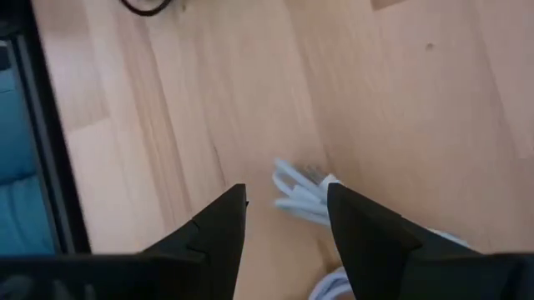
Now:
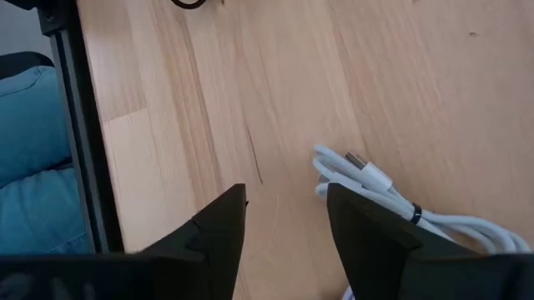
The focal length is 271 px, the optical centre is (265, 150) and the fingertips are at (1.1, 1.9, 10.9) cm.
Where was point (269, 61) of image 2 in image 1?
[232, 68]
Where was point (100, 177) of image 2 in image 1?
[64, 185]
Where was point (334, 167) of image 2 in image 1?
[292, 183]
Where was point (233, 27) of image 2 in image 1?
[194, 34]
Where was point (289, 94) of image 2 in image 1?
[251, 102]
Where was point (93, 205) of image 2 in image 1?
[59, 211]
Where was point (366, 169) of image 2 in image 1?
[324, 184]
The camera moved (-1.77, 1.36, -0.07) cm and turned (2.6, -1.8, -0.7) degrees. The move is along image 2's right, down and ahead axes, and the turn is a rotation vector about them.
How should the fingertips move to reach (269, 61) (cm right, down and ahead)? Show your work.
In image 1: (232, 68)
Lens distortion: small
Corrected for the turn = (232, 68) rotated by (-2.6, 1.8, 0.7) degrees = (242, 81)
Shift in x = 242 - 269 = -27 px
Pixels from centre = 242 - 265 = -23 px
Depth = (focal length * move right - pixels from centre * move ahead) / shift = (271 * (-1.77) - (-23) * (-0.07)) / (-27) = (-479.67 - 1.61) / (-27) = -481.28 / (-27) = 17.8 cm
Right of the camera = (x - centre x) * depth / focal length = (269 - 265) * 17.8 / 271 = 0.3 cm
Down from the camera = (y - centre y) * depth / focal length = (61 - 150) * 17.8 / 271 = -5.8 cm
Offset = (right, down, depth) - fingertips = (0.3, -5.8, 17.8) - (1.1, 1.9, 10.9) = (-0.8, -7.7, 6.9) cm
Would closing now pinch that exact spot? no
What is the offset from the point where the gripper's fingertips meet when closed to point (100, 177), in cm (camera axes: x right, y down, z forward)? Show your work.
In image 1: (64, 185)
Lens distortion: small
Corrected for the turn = (64, 185) rotated by (-2.6, 1.8, 0.7) degrees = (75, 194)
Shift in x = 75 - 100 = -25 px
Pixels from centre = 75 - 265 = -190 px
Depth = (focal length * move right - pixels from centre * move ahead) / shift = (271 * (-1.77) - (-190) * (-0.07)) / (-25) = (-479.67 - 13.3) / (-25) = -492.97 / (-25) = 19.7 cm
Right of the camera = (x - centre x) * depth / focal length = (100 - 265) * 19.7 / 271 = -12.0 cm
Down from the camera = (y - centre y) * depth / focal length = (177 - 150) * 19.7 / 271 = 2.0 cm
Offset = (right, down, depth) - fingertips = (-12.0, 2.0, 19.7) - (1.1, 1.9, 10.9) = (-13.1, 0.1, 8.8) cm
Would closing now pinch that exact spot? no
